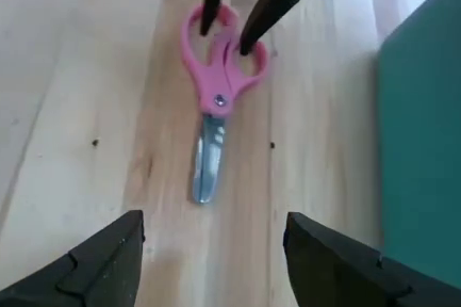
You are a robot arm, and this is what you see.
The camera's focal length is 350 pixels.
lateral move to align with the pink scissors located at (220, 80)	Right by 0.012 metres
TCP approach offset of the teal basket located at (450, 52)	0.097 metres
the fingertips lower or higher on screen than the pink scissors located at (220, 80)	Lower
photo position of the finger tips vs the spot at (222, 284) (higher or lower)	Higher
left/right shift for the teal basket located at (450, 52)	Right by 0.134 metres
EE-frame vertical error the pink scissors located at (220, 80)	Up by 0.033 metres
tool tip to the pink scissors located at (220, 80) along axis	0.100 metres
